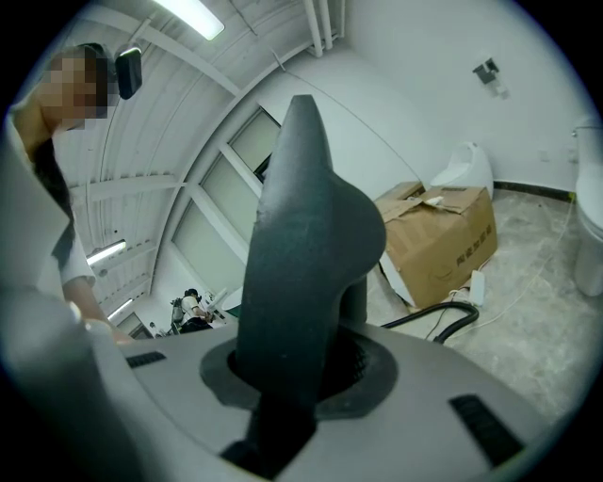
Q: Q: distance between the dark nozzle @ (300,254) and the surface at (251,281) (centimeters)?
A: Approx. 2.4 centimeters.
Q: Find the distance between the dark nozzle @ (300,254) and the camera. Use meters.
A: Approx. 0.058 meters.
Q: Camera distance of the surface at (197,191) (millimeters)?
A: Approx. 2031 millimeters.
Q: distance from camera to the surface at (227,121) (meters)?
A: Approx. 1.548 meters.
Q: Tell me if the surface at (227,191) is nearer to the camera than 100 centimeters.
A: No.
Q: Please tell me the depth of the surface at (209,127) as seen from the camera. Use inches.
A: Approx. 56.0 inches.
